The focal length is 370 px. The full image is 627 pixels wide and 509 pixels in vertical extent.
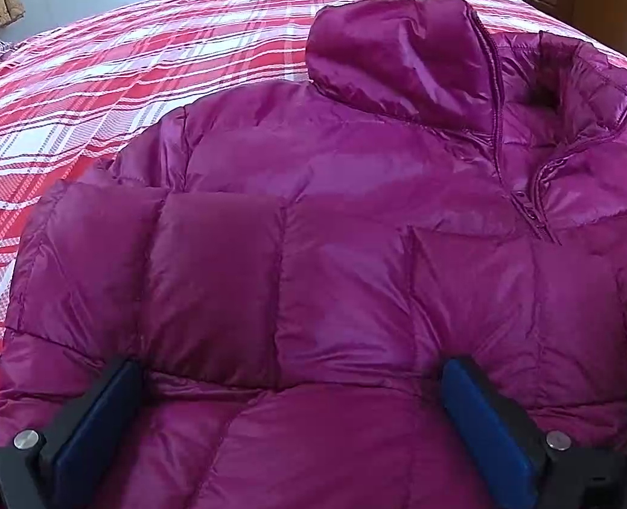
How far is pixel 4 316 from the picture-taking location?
13.4 cm

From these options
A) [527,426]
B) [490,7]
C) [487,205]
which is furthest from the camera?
[490,7]

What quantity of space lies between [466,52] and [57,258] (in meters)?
0.179

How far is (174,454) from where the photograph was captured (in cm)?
7.8

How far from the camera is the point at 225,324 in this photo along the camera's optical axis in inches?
4.10

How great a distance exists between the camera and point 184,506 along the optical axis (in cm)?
6.6

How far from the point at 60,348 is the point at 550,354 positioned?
0.499ft

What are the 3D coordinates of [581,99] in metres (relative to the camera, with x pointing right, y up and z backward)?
(0.156, 0.088, -0.159)

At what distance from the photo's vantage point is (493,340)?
103 mm

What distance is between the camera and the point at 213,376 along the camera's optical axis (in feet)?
0.330

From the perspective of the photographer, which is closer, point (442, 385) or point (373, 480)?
point (373, 480)

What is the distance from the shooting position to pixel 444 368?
0.337 ft

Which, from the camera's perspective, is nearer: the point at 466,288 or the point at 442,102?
the point at 466,288

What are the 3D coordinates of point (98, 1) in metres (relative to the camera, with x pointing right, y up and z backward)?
(-1.147, 1.393, -1.420)

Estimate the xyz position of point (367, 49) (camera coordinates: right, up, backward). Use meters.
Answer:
(0.027, 0.099, -0.159)

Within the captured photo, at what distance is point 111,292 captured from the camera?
10.4 cm

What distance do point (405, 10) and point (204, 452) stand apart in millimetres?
187

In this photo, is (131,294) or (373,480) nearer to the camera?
(373,480)

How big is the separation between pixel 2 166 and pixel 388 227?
0.311 meters

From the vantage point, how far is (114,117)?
256 millimetres

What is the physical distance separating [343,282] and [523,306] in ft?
0.192

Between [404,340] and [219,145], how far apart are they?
110mm

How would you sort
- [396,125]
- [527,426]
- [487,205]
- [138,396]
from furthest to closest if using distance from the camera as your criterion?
[396,125] → [487,205] → [138,396] → [527,426]
